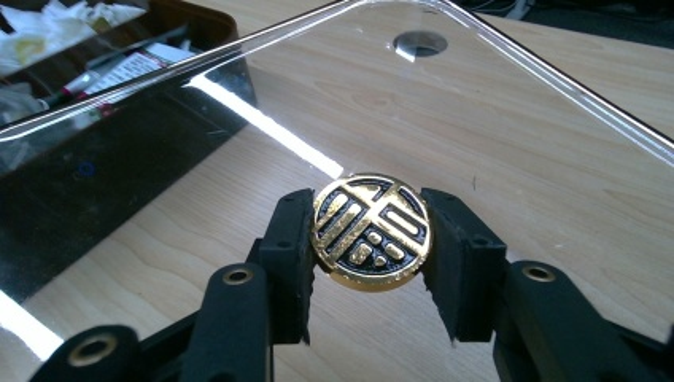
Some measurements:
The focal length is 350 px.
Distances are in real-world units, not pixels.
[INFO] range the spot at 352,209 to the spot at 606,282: 15.2 cm
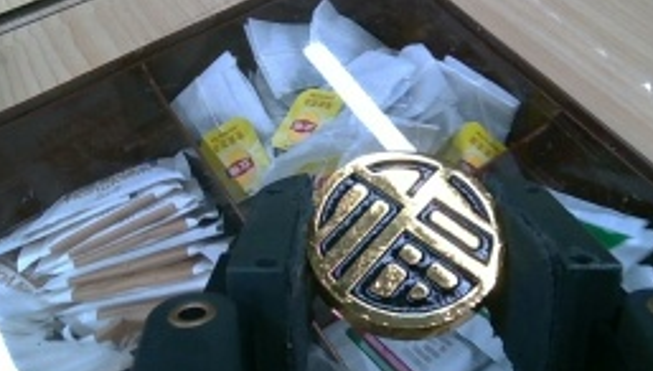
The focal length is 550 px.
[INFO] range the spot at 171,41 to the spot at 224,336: 20.8 cm
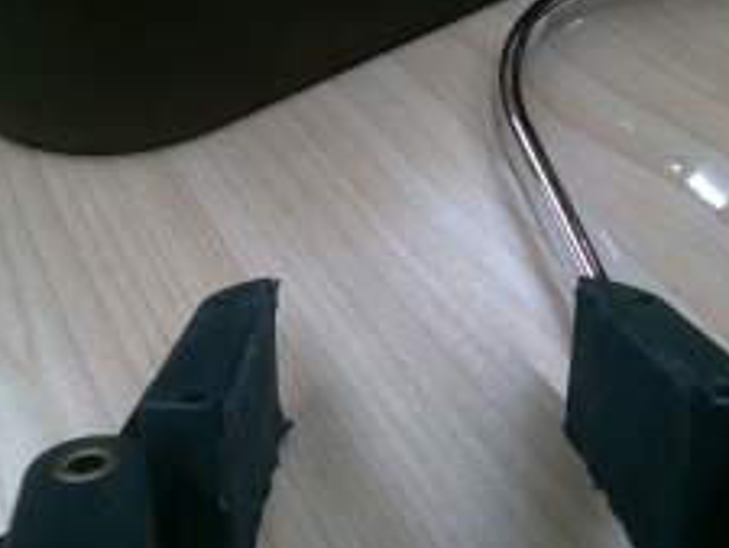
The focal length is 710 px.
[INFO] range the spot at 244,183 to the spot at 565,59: 7.3 cm
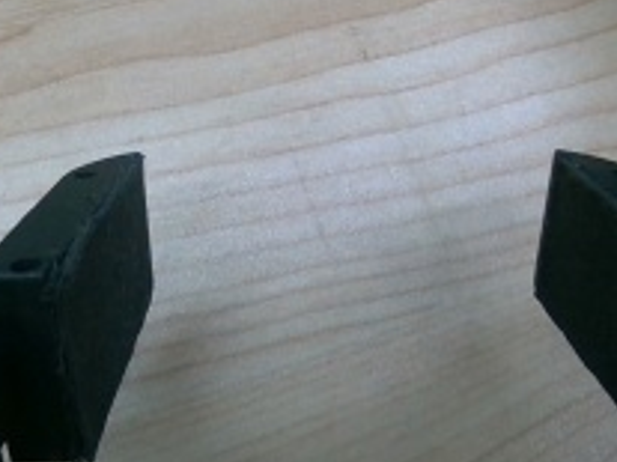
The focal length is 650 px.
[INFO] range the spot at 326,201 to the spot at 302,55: 3.6 cm
